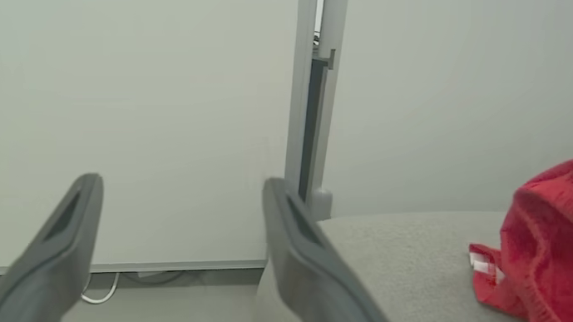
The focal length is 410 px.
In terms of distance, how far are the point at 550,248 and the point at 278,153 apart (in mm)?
493

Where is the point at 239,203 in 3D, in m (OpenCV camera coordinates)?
(-0.091, 0.081, 0.787)

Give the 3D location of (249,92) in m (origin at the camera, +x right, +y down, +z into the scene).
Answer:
(-0.064, -0.118, 0.708)

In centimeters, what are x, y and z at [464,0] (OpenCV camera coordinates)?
(28.0, -25.9, 73.6)

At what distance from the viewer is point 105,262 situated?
0.762m

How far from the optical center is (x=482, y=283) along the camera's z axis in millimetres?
381

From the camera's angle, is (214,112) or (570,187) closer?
(570,187)

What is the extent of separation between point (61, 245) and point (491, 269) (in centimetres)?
39.1

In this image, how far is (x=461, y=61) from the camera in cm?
77.7

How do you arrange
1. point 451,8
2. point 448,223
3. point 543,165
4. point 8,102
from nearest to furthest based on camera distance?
point 448,223 → point 8,102 → point 451,8 → point 543,165

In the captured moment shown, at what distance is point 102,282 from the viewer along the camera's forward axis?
32.62 inches

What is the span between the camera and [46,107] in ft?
2.059

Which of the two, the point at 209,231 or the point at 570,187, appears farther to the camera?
the point at 209,231

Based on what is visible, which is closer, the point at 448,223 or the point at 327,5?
the point at 448,223

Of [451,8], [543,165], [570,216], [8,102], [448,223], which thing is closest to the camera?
[570,216]

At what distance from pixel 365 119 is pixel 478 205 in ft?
1.040

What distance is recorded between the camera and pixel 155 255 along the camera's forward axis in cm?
78.8

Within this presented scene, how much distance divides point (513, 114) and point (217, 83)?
0.543 metres

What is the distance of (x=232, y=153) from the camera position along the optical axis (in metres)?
0.743

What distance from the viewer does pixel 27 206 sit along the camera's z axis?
683 millimetres

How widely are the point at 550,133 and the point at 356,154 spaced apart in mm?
368

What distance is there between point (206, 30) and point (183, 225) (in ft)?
1.202

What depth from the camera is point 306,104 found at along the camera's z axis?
747 millimetres
